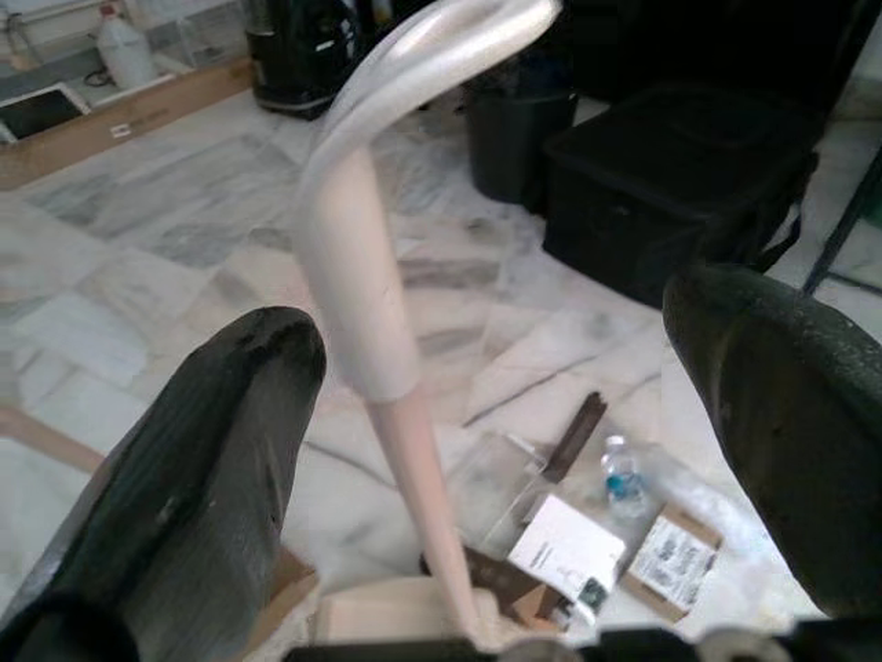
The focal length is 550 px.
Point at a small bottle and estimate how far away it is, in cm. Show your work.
Pixel: (626, 493)
Opposite edges: (612, 436), (632, 517)
Size in pixels = √((632 − 612)² + (517 − 436)²) = 83 px
Real size ≈ 12.1 cm
Distance = focal length × real size / size in pixels = 550 × 12.1 / 83 = 80.2 cm
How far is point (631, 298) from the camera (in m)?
1.050
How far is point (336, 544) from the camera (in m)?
0.779
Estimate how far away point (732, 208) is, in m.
0.864
